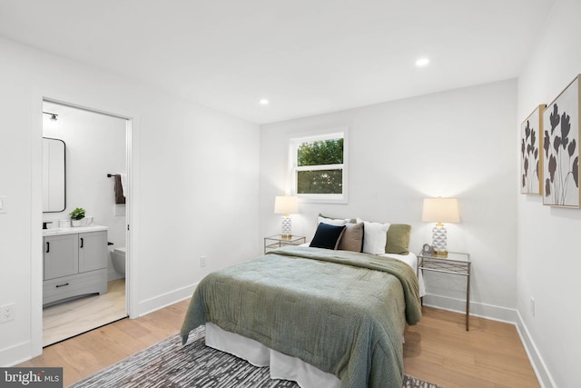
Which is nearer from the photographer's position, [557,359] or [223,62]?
[557,359]

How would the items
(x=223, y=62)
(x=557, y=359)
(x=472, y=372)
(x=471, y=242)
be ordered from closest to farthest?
1. (x=557, y=359)
2. (x=472, y=372)
3. (x=223, y=62)
4. (x=471, y=242)

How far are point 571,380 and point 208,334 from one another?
2.36 meters

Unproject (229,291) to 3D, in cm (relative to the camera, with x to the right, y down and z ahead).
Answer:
(-48, 76, 216)

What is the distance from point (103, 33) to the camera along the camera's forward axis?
2.07 meters

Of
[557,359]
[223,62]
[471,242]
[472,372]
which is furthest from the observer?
[471,242]

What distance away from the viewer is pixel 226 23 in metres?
1.95

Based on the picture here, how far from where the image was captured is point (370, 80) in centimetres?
288

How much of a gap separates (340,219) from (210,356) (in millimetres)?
2328

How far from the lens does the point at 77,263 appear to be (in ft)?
11.2

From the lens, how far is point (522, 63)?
8.13ft

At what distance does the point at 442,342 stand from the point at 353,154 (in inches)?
92.5

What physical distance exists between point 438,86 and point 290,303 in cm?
279

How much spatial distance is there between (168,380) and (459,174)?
337cm

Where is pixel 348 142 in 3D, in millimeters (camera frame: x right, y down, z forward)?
(802, -720, 3842)

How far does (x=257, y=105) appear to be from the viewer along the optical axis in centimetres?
372

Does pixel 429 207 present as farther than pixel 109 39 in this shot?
Yes

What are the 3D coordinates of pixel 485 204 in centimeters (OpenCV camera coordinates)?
(209, 12, 297)

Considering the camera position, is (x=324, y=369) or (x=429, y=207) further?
(x=429, y=207)

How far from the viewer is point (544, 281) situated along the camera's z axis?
1925 mm

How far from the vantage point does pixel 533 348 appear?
2125 mm

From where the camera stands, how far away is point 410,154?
3.40m

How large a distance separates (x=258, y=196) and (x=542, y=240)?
3609mm
